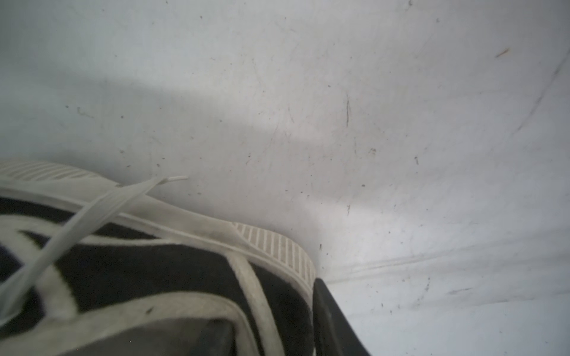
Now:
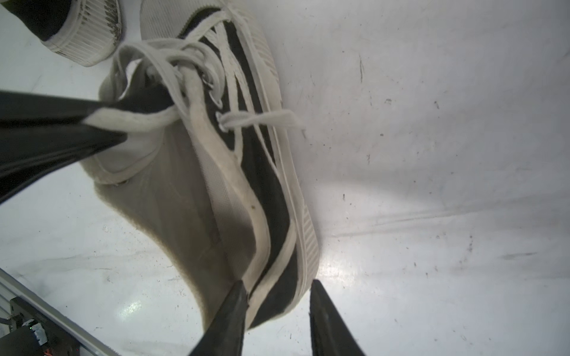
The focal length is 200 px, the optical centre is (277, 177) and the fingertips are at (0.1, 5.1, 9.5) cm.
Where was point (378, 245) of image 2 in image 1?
[351, 290]
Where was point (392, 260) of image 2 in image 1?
[363, 302]
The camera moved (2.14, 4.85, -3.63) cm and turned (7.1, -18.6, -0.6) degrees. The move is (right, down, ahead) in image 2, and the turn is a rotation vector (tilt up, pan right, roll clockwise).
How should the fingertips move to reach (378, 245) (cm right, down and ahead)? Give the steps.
Same point in image 1: (351, 290)
Lens distortion: small
Without the rotation = (351, 290) rotated by (-7.1, 18.6, 0.6) degrees = (450, 357)
Disparity in y = 357 - 245 = 112 px
Pixels from centre = 357 - 177 = 180 px
Depth = (focal length × move down - pixels from centre × move ahead) / disparity = (200 × 4.85 - 180 × (-3.63)) / 112 = (970 - (-653.4)) / 112 = 1623.4 / 112 = 14.5 cm
Right of the camera ≈ 7.4 cm
Down from the camera ≈ 4.6 cm
Offset = (right, down, depth) - fingertips = (7.4, 4.6, 14.5) - (0.1, 5.1, 9.5) = (7.3, -0.5, 5.0) cm
Is that point where the fingertips would close? no
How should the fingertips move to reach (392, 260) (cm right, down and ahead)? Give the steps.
Same point in image 1: (363, 302)
Lens distortion: small
Without the rotation = (363, 302) rotated by (-7.1, 18.6, 0.6) degrees = (471, 380)
Disparity in y = 380 - 260 = 120 px
Pixels from centre = 380 - 177 = 203 px
Depth = (focal length × move down - pixels from centre × move ahead) / disparity = (200 × 4.85 - 203 × (-3.63)) / 120 = (970 - (-736.89)) / 120 = 1706.89 / 120 = 14.2 cm
Right of the camera ≈ 8.2 cm
Down from the camera ≈ 5.5 cm
Offset = (right, down, depth) - fingertips = (8.2, 5.5, 14.2) - (0.1, 5.1, 9.5) = (8.1, 0.4, 4.7) cm
Is that point where the fingertips would close? no
